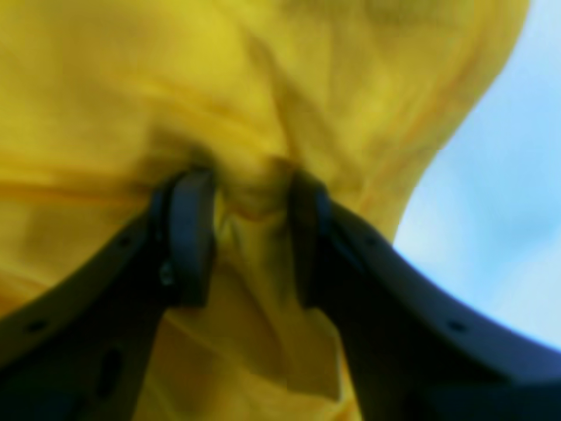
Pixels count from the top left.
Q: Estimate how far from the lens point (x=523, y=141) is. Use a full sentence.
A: Point (x=523, y=141) lies at roughly 4.5 in from the camera.
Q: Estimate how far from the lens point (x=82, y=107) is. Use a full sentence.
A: Point (x=82, y=107) lies at roughly 3.7 in from the camera.
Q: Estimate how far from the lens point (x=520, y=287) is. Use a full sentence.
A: Point (x=520, y=287) lies at roughly 4.8 in from the camera.
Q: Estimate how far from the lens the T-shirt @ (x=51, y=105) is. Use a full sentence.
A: The T-shirt @ (x=51, y=105) lies at roughly 3.7 in from the camera.
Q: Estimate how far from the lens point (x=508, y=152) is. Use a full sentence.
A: Point (x=508, y=152) lies at roughly 4.6 in from the camera.
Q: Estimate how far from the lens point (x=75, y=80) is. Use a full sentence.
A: Point (x=75, y=80) lies at roughly 3.7 in from the camera.
